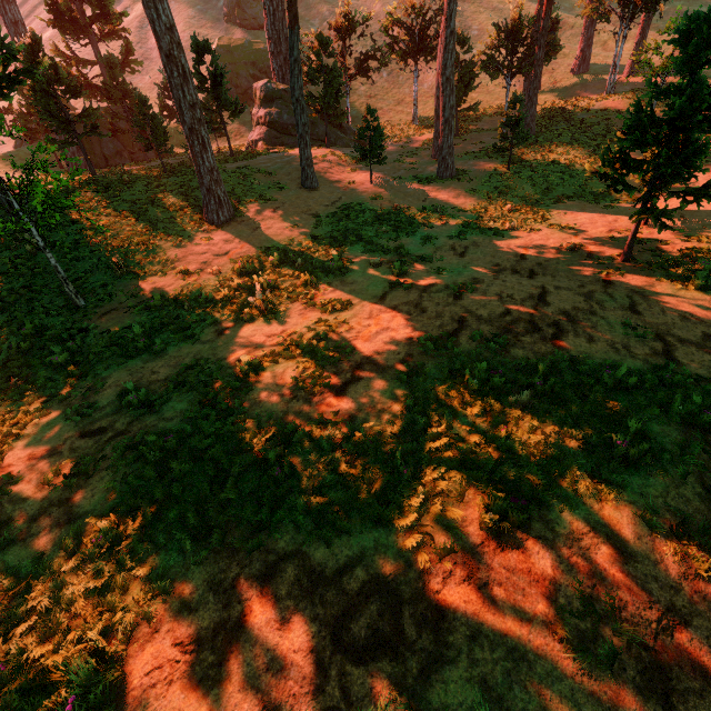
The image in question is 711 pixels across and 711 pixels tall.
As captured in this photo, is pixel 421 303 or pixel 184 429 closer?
pixel 184 429

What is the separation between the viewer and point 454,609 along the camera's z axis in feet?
13.2

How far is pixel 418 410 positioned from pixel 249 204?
1454 centimetres

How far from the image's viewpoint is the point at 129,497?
19.1 ft

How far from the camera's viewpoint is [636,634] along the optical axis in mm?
3703

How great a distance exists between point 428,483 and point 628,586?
97.1 inches

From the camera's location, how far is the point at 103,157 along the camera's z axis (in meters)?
27.1

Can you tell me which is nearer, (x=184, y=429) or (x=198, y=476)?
(x=198, y=476)

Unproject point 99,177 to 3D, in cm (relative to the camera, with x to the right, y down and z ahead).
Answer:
(-1437, -1001, 1995)

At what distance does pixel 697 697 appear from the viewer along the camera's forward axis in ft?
11.1

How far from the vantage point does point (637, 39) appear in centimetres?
2756

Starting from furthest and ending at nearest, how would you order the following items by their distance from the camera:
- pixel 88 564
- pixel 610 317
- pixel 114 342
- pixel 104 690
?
1. pixel 114 342
2. pixel 610 317
3. pixel 88 564
4. pixel 104 690

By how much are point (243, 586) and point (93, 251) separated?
14.1 meters

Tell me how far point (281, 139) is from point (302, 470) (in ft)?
92.0

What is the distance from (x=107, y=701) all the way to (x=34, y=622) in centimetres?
167

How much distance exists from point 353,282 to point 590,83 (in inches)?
1311

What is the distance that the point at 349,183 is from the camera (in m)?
19.9

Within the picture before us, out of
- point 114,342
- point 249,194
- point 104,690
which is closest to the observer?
point 104,690

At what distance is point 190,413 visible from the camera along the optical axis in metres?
7.20

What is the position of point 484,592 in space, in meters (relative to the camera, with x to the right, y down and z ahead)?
(1.49, 2.74, 4.11)

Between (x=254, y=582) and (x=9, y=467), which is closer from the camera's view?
(x=254, y=582)

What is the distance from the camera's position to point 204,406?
7348 millimetres

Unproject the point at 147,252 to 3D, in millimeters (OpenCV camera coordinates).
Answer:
(-8025, -3959, 13695)
